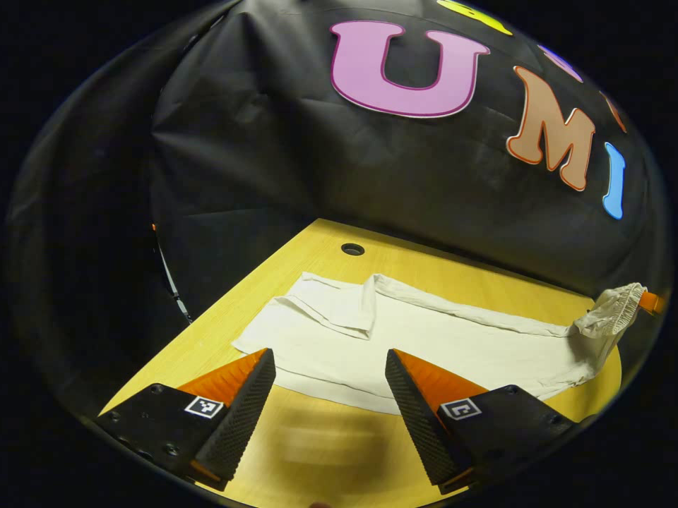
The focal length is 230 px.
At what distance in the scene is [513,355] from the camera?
25.9 centimetres

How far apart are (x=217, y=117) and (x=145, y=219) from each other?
33.3 centimetres

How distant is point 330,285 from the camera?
1.216 ft

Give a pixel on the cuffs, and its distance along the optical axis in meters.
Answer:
(325, 310), 0.314 meters

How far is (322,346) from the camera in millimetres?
263

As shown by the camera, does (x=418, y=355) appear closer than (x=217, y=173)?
Yes

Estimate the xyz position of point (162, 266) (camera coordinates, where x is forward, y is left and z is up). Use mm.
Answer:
(495, 496, -37)

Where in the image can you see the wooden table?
[321, 451]

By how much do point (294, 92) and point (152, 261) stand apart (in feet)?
1.95

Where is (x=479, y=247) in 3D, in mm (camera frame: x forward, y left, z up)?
(488, -353, 20)

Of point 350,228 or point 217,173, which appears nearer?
point 217,173

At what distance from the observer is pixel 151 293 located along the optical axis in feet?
1.52

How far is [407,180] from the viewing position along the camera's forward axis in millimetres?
436

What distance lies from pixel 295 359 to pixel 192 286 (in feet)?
1.63

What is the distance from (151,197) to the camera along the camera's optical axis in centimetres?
40.4

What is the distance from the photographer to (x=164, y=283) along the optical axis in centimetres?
51.5

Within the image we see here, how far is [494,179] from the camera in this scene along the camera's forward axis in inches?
14.30

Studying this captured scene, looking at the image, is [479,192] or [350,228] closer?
[479,192]

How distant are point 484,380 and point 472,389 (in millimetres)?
236

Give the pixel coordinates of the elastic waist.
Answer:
(614, 307)
